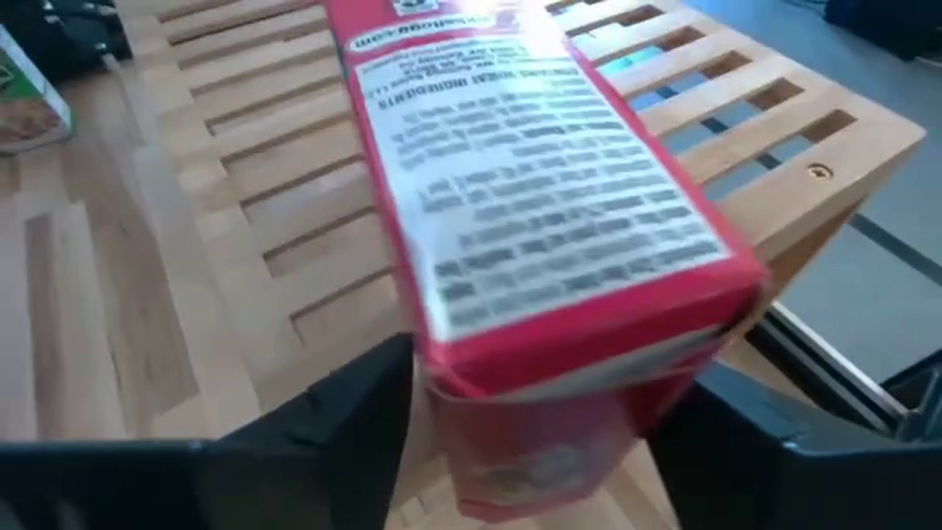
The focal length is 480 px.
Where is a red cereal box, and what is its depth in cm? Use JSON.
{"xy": [583, 277], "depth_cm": 5.7}
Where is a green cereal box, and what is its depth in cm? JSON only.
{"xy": [34, 109], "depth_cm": 42.1}
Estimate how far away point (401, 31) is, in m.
0.090
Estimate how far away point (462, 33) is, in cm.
8.9
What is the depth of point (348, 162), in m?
0.176
